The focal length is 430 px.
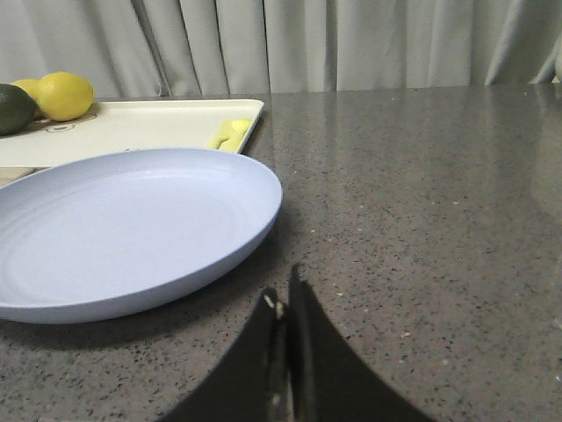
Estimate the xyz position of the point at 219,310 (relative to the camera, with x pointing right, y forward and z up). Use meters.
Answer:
(-0.033, 0.244, -0.062)

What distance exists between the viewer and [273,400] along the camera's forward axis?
0.066m

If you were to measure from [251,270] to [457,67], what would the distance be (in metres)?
0.560

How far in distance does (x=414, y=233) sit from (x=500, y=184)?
0.117 m

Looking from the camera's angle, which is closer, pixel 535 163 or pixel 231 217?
pixel 231 217

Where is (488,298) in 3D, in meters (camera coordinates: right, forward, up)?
(0.115, 0.239, -0.053)

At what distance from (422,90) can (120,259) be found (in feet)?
1.818

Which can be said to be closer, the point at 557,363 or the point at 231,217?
the point at 557,363

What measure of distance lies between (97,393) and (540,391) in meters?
0.195

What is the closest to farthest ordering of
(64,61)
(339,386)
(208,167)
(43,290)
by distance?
(339,386) → (43,290) → (208,167) → (64,61)

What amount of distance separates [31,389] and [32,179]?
20.5cm

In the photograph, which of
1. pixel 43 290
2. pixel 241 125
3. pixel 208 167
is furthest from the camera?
pixel 241 125

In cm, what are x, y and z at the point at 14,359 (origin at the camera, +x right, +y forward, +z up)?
(-13.5, 22.2, -8.1)

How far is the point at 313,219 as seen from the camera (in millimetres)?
331

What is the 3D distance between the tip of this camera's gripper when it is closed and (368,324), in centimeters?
12.2

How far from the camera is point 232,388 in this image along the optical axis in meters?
0.070

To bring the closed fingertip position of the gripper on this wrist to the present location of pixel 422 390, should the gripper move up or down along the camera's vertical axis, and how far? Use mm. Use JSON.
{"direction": "down", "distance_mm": 50}

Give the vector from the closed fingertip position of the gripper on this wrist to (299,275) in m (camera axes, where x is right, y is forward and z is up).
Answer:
(0.010, 0.152, -0.014)

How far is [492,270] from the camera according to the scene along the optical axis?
26.1 cm

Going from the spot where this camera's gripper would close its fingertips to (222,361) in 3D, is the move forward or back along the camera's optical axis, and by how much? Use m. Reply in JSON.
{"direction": "back", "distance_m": 0.038}

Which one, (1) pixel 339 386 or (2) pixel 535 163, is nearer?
(1) pixel 339 386

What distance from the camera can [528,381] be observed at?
189 mm

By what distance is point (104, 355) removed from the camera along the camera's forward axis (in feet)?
0.722

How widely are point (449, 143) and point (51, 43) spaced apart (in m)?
0.655

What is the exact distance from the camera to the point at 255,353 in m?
0.080

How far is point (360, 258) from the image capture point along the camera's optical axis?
28.1 cm

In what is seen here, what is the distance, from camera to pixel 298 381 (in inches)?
3.32
